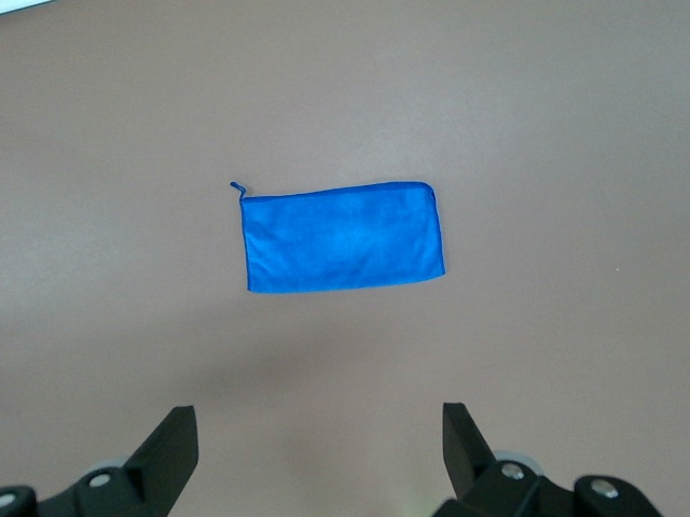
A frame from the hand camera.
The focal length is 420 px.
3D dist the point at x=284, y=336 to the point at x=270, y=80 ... 38 cm
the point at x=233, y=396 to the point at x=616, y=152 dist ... 69 cm
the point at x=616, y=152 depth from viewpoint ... 61 cm
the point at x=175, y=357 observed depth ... 65 cm
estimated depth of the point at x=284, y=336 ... 65 cm
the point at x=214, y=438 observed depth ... 67 cm
